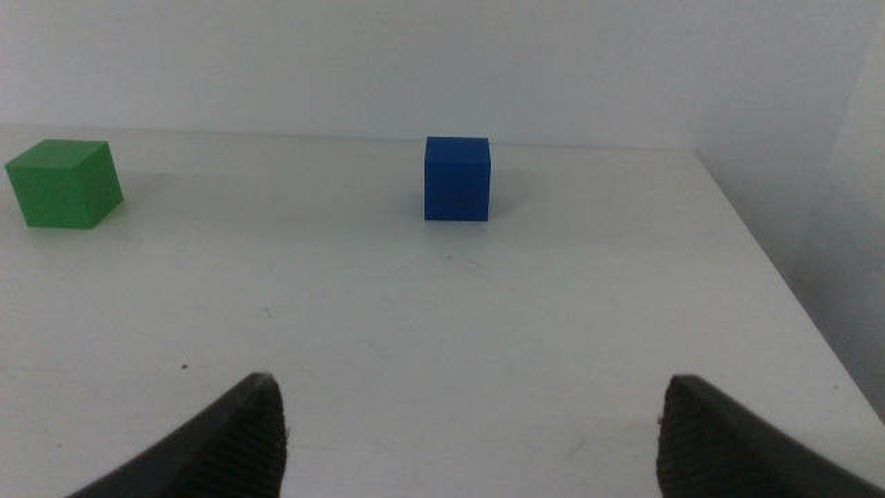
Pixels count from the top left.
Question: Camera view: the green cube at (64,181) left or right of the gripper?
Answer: Easy: left.

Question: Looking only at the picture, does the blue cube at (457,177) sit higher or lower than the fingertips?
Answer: In the picture, the blue cube at (457,177) appears higher than the fingertips.

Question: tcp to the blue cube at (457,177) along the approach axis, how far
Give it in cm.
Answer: The blue cube at (457,177): 36.3 cm.

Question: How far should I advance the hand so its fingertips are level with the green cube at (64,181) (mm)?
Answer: 340 mm more.

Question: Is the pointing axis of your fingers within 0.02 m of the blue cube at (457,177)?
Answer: no

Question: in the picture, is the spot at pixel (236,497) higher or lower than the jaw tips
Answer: The spot at pixel (236,497) is lower in the picture.

